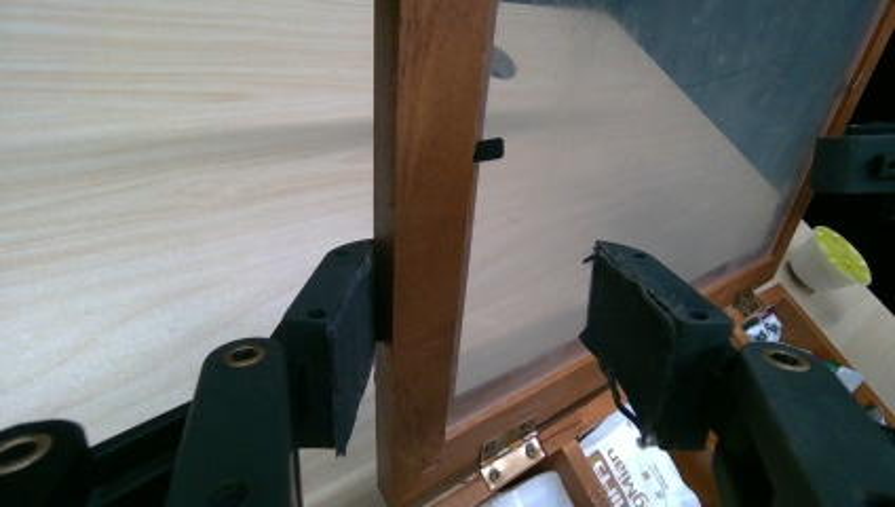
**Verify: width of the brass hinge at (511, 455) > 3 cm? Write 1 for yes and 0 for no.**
0

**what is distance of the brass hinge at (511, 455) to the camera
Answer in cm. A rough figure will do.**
14

